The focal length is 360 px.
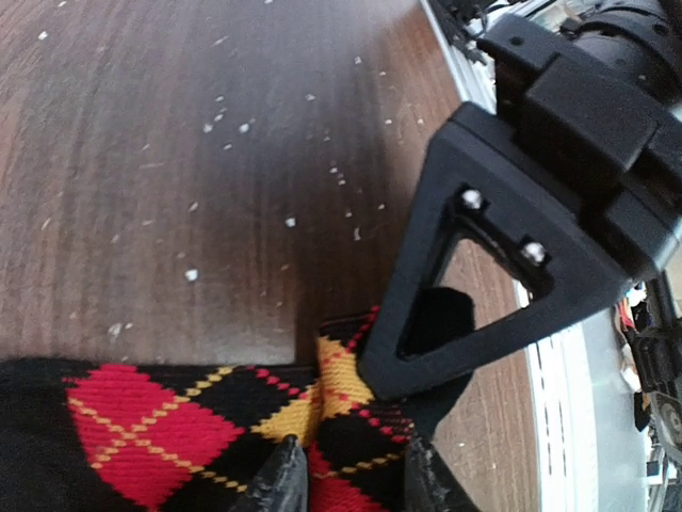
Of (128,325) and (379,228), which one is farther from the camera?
(379,228)

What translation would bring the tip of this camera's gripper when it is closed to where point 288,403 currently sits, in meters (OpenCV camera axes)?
(-0.019, -0.014, 0.004)

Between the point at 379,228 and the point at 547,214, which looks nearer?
the point at 547,214

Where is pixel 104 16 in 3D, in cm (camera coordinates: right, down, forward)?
(-9.8, -10.0, 9.6)

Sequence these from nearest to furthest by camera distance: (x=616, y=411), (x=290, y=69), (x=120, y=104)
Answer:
(x=120, y=104) < (x=290, y=69) < (x=616, y=411)

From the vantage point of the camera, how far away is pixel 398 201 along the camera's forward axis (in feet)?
0.554

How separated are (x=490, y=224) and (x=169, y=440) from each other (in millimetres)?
102

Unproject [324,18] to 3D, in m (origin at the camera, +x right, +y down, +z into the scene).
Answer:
(-0.016, -0.155, 0.188)

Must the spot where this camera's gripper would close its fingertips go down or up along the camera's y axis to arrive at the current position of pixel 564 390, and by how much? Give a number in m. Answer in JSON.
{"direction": "down", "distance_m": 0.043}

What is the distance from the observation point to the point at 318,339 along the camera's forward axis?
0.372 feet

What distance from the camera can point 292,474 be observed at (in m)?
0.077

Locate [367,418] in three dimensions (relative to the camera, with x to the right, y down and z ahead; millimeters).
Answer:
(5, 43, 97)

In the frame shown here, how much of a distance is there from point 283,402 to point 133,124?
100 mm

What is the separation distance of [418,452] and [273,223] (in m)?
0.085

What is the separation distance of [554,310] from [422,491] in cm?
5.3

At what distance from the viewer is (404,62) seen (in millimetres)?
233

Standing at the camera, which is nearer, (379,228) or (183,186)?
(183,186)

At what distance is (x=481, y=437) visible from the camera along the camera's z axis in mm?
155

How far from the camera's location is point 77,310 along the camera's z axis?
2.89 inches

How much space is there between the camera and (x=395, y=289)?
0.103 m

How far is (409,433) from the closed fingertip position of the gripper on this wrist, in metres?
0.017

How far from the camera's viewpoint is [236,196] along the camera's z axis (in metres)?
0.114

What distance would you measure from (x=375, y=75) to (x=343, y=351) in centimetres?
17.1

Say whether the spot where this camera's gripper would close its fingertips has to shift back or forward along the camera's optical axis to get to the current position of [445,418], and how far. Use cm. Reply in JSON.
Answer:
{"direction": "forward", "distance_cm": 5.0}

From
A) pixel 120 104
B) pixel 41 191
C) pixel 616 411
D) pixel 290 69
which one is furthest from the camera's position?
pixel 616 411

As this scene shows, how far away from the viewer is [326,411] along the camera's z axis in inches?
3.94

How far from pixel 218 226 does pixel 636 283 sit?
0.118 meters
